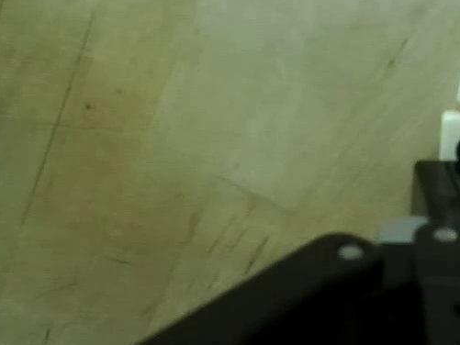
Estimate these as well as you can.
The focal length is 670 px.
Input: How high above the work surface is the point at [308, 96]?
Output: It's 0.0 cm up.
